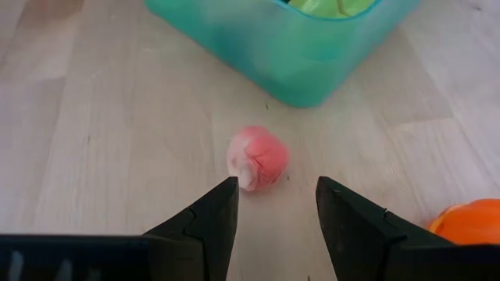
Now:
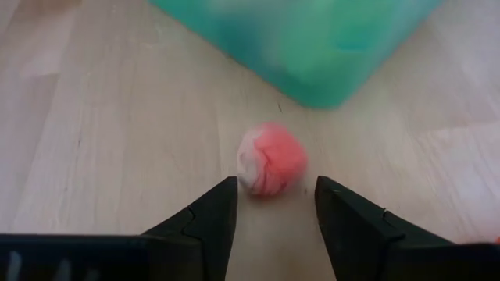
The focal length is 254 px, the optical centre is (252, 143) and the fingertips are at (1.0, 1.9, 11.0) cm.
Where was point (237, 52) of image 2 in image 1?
[229, 59]
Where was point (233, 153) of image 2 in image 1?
[225, 149]
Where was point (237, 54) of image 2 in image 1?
[230, 60]
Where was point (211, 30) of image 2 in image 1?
[206, 38]
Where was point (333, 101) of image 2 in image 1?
[312, 102]
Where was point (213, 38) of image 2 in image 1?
[208, 45]
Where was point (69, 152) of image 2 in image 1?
[80, 150]
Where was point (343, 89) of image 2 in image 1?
[321, 91]
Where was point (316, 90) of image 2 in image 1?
[297, 92]
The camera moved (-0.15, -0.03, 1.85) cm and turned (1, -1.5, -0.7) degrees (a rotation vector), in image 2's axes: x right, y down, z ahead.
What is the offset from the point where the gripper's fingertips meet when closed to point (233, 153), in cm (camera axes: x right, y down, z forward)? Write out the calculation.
Match in image 1: (225, 149)
Lens distortion: small
With the camera's turn undone = (225, 149) rotated by (-1, 1.5, 0.7) degrees = (232, 153)
Disparity in x = 232 − 233 = -1 px, too small to triangulate
Depth ≈ 12.4 cm
Right of the camera = (x − centre x) × depth / focal length = (233 − 252) × 12.4 / 254 = -0.9 cm
Down from the camera = (y − centre y) × depth / focal length = (153 − 143) × 12.4 / 254 = 0.5 cm
Offset = (right, down, depth) − fingertips = (-0.9, 0.5, 12.4) − (1.0, 1.9, 11.0) = (-1.9, -1.4, 1.4) cm
Between the fingers? no
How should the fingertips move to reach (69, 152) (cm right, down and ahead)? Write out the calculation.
Match in image 1: (80, 150)
Lens distortion: small
With the camera's turn undone = (80, 150) rotated by (-1, 1.5, 0.7) degrees = (89, 152)
Disparity in x = 89 − 69 = 20 px
Pixels from centre = 89 − 252 = -163 px
Depth = (focal length × move right − pixels from centre × move ahead) / disparity = (254 × (-0.15) − (-163) × 1.85) / 20 = (-38.1 − (-301.55)) / 20 = 263.45 / 20 = 13.2 cm
Right of the camera = (x − centre x) × depth / focal length = (69 − 252) × 13.2 / 254 = -9.5 cm
Down from the camera = (y − centre y) × depth / focal length = (152 − 143) × 13.2 / 254 = 0.5 cm
Offset = (right, down, depth) − fingertips = (-9.5, 0.5, 13.2) − (1.0, 1.9, 11.0) = (-10.5, -1.4, 2.2) cm
Between the fingers? no
